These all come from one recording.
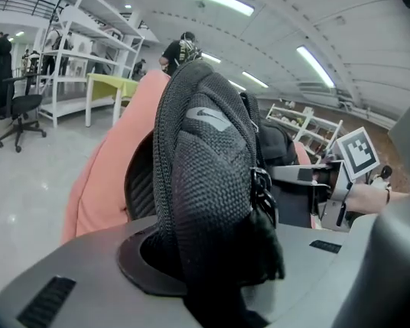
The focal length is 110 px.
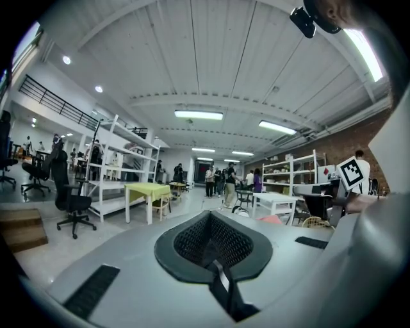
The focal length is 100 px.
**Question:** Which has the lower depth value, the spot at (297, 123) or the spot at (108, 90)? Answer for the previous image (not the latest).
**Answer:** The spot at (108, 90).

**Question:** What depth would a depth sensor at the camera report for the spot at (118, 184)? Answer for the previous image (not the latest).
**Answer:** 0.5ft.

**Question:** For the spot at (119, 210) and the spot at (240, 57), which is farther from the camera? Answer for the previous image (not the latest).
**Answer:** The spot at (240, 57).

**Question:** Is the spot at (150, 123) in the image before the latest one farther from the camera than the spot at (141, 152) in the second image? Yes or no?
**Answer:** No.

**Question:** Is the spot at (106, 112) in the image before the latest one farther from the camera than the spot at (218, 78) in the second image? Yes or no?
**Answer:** Yes.

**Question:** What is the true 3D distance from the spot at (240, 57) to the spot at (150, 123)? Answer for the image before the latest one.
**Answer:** 16.2ft.

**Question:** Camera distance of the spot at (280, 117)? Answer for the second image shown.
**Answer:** 6.5ft.

